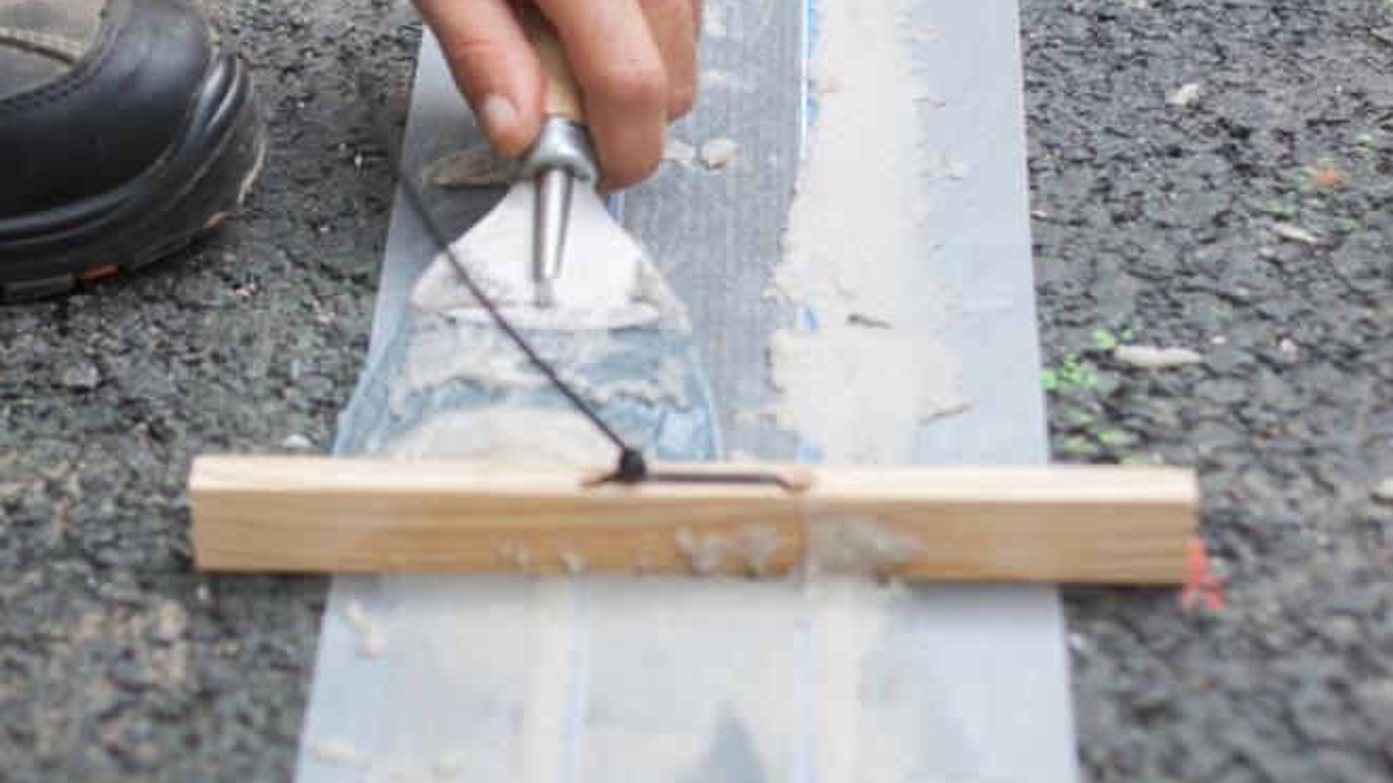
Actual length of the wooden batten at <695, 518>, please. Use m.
0.34 m
